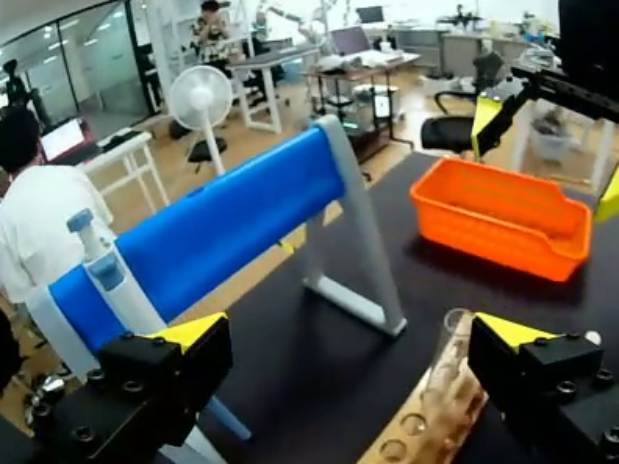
**Point to a rack, then give the depth in inches.**
column 410, row 463, 8.4 inches

**Is the surface at column 427, row 425 farther from the camera than the surface at column 350, row 63? Reply YES or NO.**
NO

**Can you tell me which is farther away, the surface at column 371, row 221 or the surface at column 93, row 78?**
the surface at column 93, row 78

